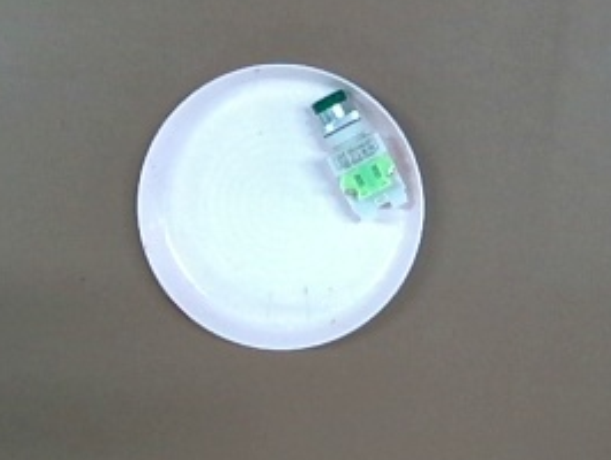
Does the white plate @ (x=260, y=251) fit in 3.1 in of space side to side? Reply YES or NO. NO
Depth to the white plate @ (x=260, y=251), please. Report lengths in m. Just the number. 0.589
